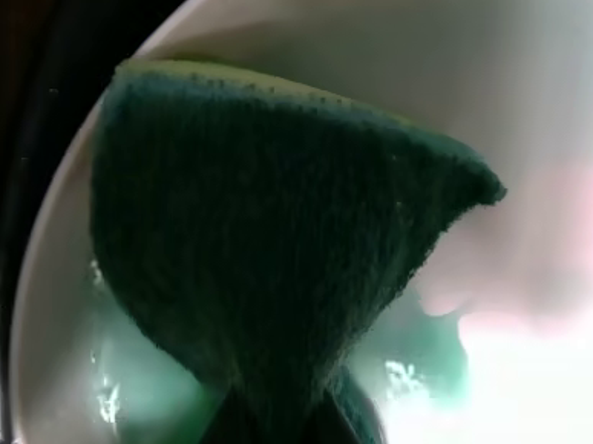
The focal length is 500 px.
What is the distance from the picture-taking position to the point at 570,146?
0.100m

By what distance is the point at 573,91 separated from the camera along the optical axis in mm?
98

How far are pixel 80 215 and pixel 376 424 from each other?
0.079m

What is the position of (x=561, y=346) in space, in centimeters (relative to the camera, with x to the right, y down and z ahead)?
(5.8, 2.7, 10.9)

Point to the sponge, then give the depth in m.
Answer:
[262, 218], 0.082 m

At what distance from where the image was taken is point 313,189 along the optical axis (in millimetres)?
83

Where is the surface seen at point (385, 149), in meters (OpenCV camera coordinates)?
(0.015, -0.013, 0.088)

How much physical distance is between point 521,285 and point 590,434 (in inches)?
1.62

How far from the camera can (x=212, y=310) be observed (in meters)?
0.085

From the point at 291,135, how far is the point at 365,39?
0.091 ft

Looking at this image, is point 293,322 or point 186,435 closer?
point 293,322

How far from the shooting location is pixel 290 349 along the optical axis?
8.0cm

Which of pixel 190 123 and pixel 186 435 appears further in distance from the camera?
pixel 186 435

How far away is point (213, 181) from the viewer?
8.3 centimetres

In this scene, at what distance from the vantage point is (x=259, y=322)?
8.2cm

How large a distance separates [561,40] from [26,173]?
10.3cm

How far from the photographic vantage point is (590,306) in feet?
0.354
